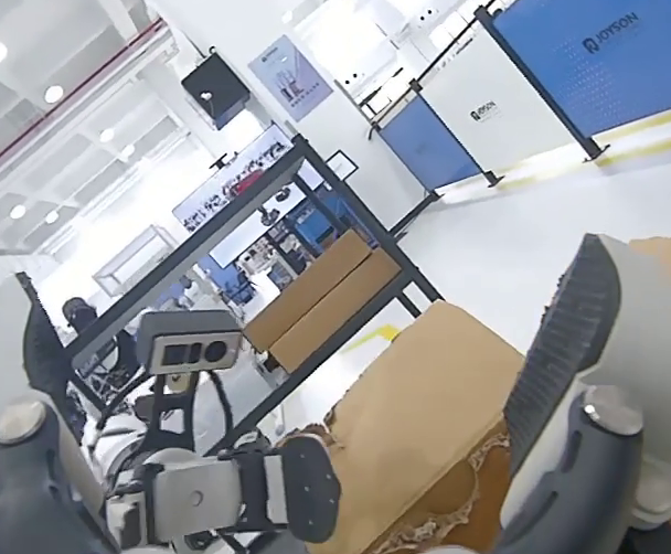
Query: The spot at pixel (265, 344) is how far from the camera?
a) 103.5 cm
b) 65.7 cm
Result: a) 103.5 cm
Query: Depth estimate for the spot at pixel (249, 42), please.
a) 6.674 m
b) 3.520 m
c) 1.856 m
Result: b) 3.520 m
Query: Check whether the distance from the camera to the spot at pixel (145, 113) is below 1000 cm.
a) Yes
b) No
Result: a) Yes
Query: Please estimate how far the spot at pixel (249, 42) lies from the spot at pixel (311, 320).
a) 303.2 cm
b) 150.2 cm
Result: a) 303.2 cm
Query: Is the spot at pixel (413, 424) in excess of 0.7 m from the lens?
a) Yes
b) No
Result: b) No
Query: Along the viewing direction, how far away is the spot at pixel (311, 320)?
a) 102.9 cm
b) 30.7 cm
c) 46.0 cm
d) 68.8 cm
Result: a) 102.9 cm
